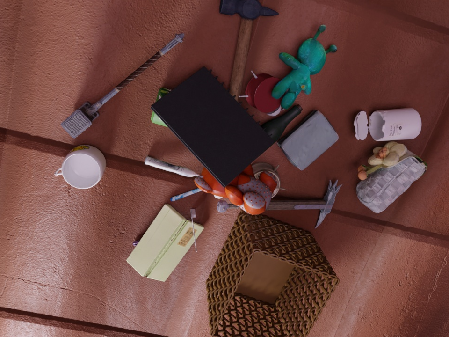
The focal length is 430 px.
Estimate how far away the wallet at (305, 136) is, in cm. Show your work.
Edge pixels: (287, 159), (329, 122)
Physical span ~ 13.6 cm
Apparent span = sqrt((329 - 287)**2 + (159 - 122)**2) = 56 px
Distance from the camera = focal length * physical span / apparent span = 430 * 13.6 / 56 = 104.4 cm
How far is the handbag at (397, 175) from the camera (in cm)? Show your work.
Edge pixels: (360, 202), (412, 152)
Physical span ~ 17.7 cm
Apparent span = sqrt((412 - 360)**2 + (202 - 152)**2) = 72 px
Distance from the camera = focal length * physical span / apparent span = 430 * 17.7 / 72 = 105.7 cm
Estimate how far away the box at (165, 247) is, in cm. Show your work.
Edge pixels: (183, 216), (141, 276)
Physical span ~ 18.7 cm
Apparent span = sqrt((183 - 141)**2 + (276 - 216)**2) = 73 px
Distance from the camera = focal length * physical span / apparent span = 430 * 18.7 / 73 = 110.2 cm
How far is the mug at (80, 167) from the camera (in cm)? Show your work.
Edge pixels: (96, 148), (70, 186)
Physical span ~ 10.8 cm
Apparent span = sqrt((96 - 70)**2 + (186 - 148)**2) = 46 px
Distance from the camera = focal length * physical span / apparent span = 430 * 10.8 / 46 = 101.0 cm
